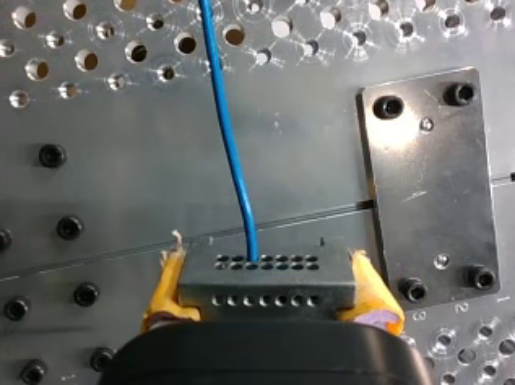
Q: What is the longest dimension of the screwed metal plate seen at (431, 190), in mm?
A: 97
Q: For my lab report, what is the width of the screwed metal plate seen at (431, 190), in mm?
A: 51
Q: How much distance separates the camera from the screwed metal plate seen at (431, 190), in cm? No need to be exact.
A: 21
